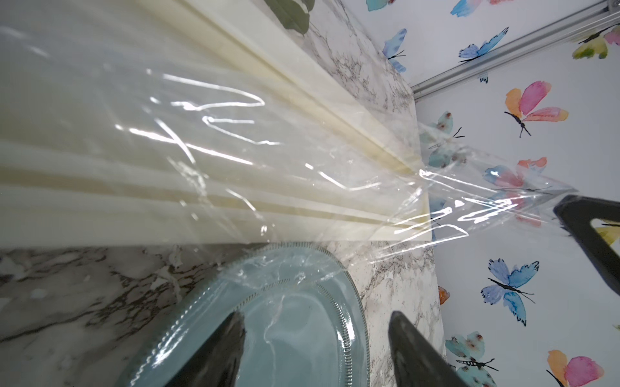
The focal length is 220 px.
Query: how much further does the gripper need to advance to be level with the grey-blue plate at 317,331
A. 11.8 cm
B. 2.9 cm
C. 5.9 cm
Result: C.
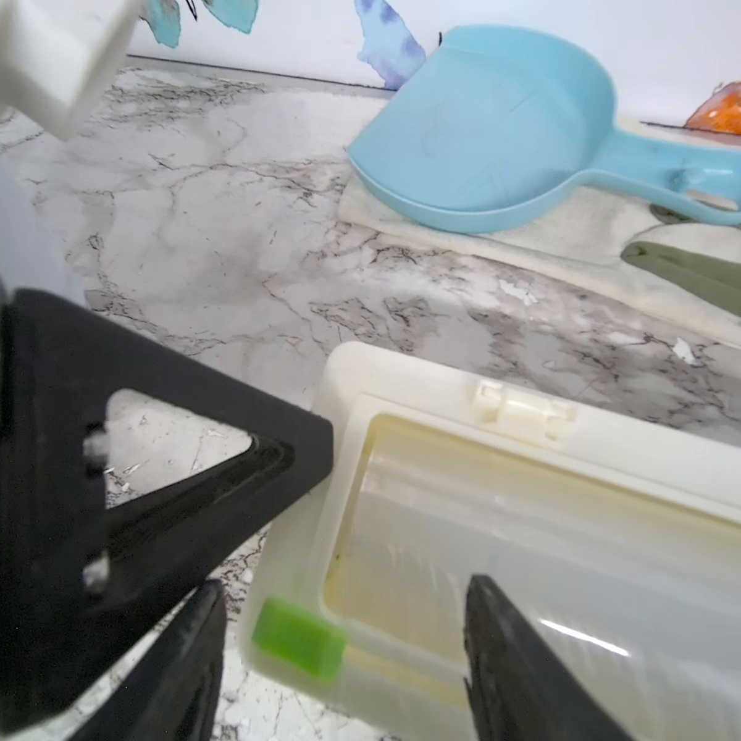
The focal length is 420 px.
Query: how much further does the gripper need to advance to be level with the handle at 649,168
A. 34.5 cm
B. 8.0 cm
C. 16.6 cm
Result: C.
